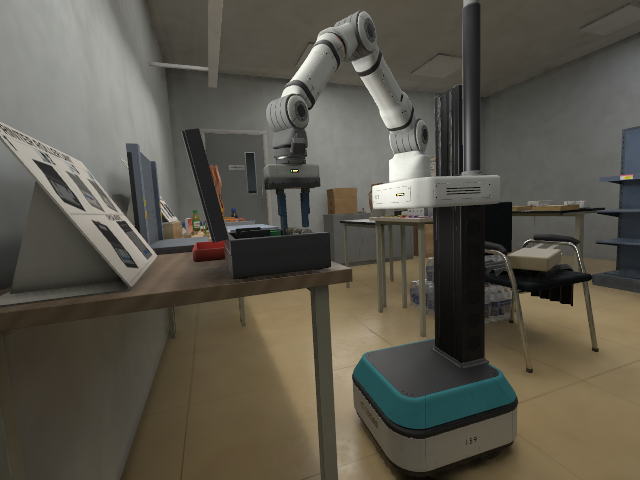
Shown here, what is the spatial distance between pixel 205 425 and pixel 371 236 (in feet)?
12.232

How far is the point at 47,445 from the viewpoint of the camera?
658 millimetres

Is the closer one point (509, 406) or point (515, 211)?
point (509, 406)

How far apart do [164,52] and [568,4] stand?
434.1cm

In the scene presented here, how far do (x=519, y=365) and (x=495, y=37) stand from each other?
379.9 cm

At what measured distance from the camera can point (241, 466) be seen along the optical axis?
1098 mm

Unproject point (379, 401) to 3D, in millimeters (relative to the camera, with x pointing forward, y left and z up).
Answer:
(1083, -208, -565)

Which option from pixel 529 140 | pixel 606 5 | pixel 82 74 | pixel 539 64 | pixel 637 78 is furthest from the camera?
pixel 529 140

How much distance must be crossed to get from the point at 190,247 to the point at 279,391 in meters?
0.952

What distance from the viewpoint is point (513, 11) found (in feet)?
10.412

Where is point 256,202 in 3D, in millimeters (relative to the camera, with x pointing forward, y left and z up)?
(4507, 924, 546)

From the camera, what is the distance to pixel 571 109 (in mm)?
4456

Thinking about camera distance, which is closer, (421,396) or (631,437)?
(421,396)

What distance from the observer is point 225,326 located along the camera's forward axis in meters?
2.468

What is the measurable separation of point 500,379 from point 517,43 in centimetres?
440.1

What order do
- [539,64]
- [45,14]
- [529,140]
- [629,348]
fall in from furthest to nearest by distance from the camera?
[529,140] > [539,64] > [629,348] > [45,14]

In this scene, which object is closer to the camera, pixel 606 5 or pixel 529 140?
pixel 606 5

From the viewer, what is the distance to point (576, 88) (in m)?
4.376

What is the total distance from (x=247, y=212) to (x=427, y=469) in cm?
393.1

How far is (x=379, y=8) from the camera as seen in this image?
9.885ft

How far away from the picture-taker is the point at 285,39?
347.3 cm

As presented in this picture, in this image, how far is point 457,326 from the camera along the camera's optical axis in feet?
3.840

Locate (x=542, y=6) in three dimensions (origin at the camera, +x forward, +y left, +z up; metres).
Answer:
(3.115, -2.239, 2.350)
